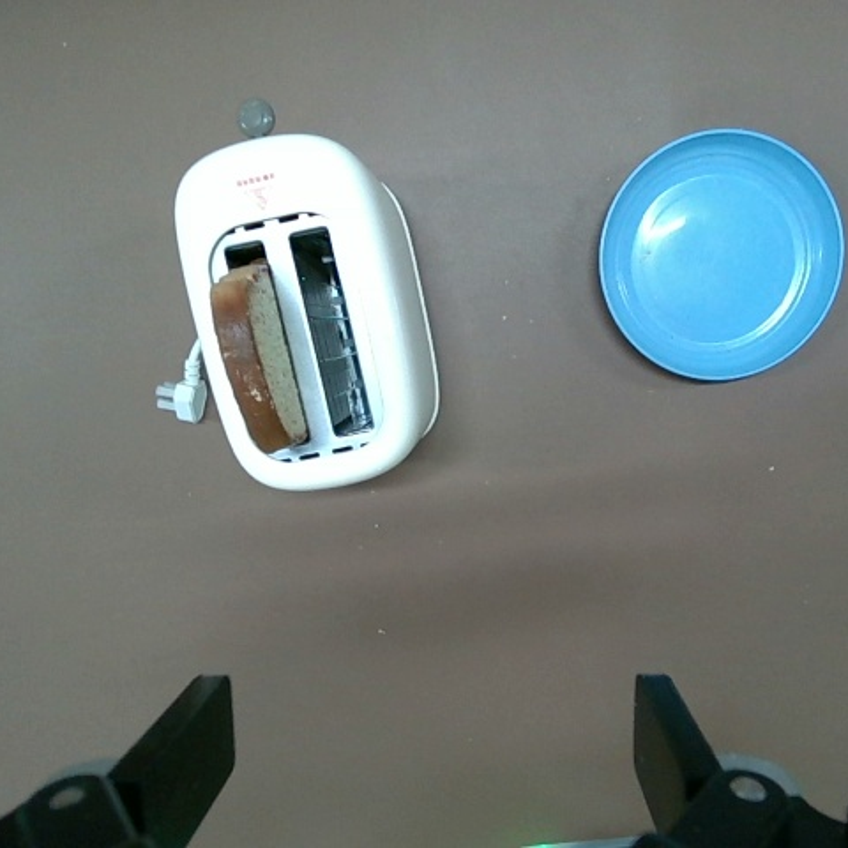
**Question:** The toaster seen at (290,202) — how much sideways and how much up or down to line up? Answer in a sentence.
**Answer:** Before approaching the toaster, the arm must first move 10.4 cm left and 17.8 cm up.

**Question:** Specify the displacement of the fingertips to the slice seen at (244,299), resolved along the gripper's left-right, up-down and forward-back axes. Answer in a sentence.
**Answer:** In the tool frame, the slice seen at (244,299) is offset from the fingertips by 11.4 cm left, 11.4 cm up and 20.9 cm forward.

